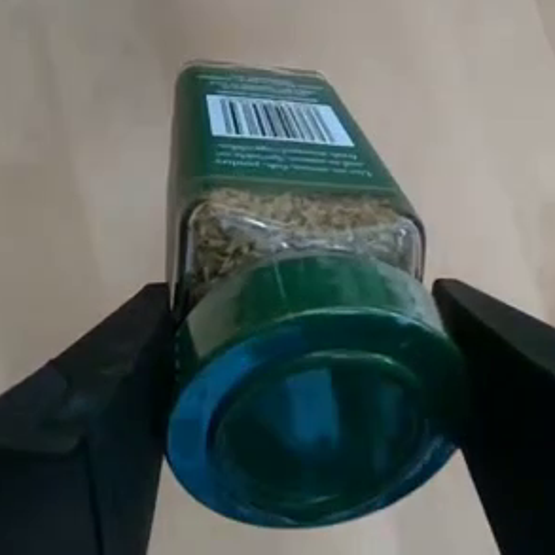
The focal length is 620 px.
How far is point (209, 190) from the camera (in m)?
0.102
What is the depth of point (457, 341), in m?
0.091
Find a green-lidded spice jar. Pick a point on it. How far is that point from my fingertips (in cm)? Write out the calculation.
Where the fingertips would meet: at (293, 320), depth ~ 10.9 cm
Green-lidded spice jar: at (319, 413), depth ~ 8.7 cm
Ahead = object depth - fingertip depth = 8.7 - 10.9 = -2.2 cm
Right of the fingertips ~ 0.1 cm
Down from the fingertips ~ 0.9 cm
Straight-line distance = sqrt(ahead**2 + right**2 + down**2) = sqrt((-2.2)**2 + 0.1**2 + 0.9**2) = 2.4 cm
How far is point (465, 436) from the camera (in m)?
0.089
